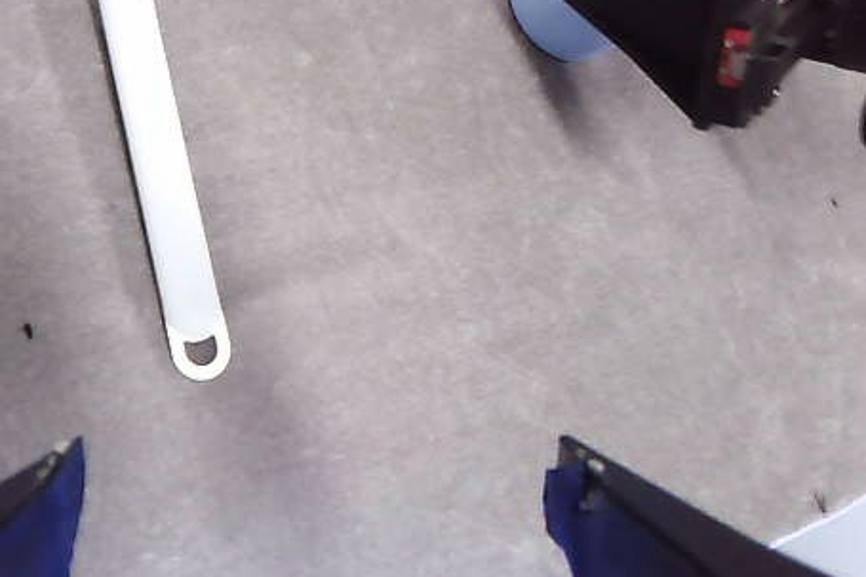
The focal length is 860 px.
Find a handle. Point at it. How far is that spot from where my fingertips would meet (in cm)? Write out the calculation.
Where the fingertips would meet: at (318, 469), depth ≈ 13.3 cm
Handle: at (193, 311), depth ≈ 28.1 cm
Forward = object depth − fingertip depth = 28.1 − 13.3 = 14.8 cm
Right of the fingertips ≈ -4.1 cm
Down from the fingertips ≈ -2.1 cm
Distance = √(forward² + right² + down²) = √(14.8² + (-4.1)² + (-2.1)²) = 15.5 cm
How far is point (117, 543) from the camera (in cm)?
9.7
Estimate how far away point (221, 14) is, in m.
0.34
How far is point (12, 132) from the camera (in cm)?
29.2
